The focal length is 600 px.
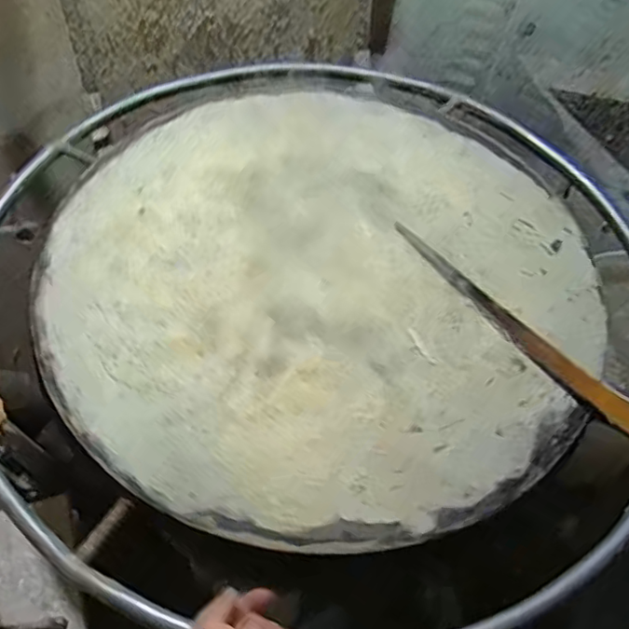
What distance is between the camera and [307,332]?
65.2 centimetres

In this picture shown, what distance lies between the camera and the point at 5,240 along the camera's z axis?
1.093 meters

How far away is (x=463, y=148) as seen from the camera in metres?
0.832

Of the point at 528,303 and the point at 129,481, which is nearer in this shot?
the point at 129,481

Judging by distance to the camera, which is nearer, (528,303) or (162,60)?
(528,303)

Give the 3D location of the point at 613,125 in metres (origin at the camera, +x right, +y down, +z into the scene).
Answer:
(0.456, -0.286, 1.001)

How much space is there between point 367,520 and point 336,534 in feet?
0.103

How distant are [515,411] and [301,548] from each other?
256 mm

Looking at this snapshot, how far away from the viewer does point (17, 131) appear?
999mm

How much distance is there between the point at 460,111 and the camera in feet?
3.037

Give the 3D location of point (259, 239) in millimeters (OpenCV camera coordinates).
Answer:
(-66, -86, 715)

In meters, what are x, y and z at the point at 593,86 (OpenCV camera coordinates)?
(0.413, -0.338, 0.979)

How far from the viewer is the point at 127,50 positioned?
97.6 centimetres

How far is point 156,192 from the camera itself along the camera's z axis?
2.463ft

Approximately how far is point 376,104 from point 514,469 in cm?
53.0

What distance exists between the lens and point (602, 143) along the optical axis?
102.2cm

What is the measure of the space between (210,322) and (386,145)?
0.355 metres

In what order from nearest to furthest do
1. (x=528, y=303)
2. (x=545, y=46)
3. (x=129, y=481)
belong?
(x=129, y=481)
(x=528, y=303)
(x=545, y=46)

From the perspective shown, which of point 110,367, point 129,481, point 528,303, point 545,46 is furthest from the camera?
point 545,46

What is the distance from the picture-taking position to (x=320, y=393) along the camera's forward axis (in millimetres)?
609

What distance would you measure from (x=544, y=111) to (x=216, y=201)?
600mm

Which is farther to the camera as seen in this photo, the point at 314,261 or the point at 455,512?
the point at 314,261

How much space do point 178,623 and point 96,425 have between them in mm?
202
